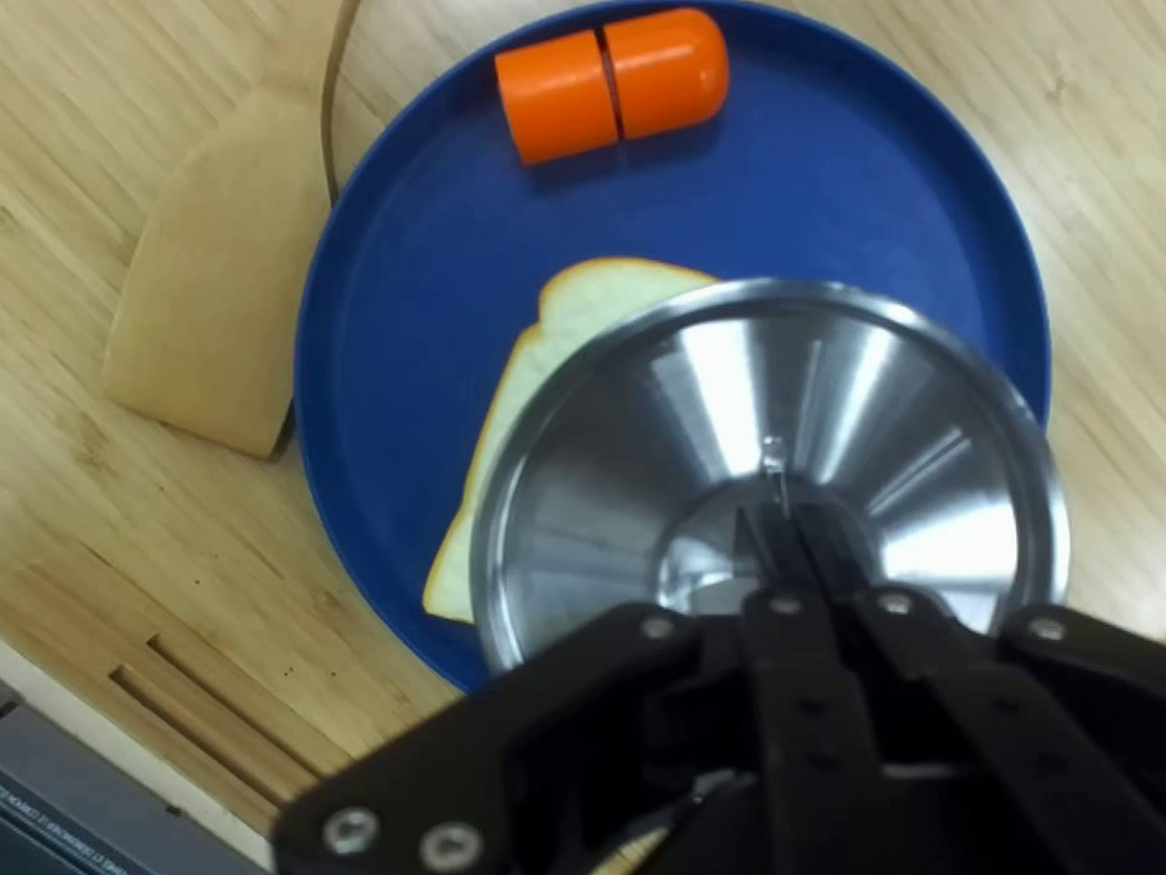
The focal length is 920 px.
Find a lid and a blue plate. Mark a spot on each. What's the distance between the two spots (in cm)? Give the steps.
Lid: pixel (747, 400), depth ~ 17.5 cm
Blue plate: pixel (829, 188), depth ~ 30.8 cm
Difference in the image plane ~ 9.1 cm
Depth difference = 30.8 - 17.5 = 13.3 cm
Straight-line distance = sqrt(difference in the image plane**2 + depth difference**2) = sqrt(9.1**2 + 13.3**2) = 16.1 cm
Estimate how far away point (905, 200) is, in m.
0.309
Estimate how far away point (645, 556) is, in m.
0.180
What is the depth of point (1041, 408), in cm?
30.4
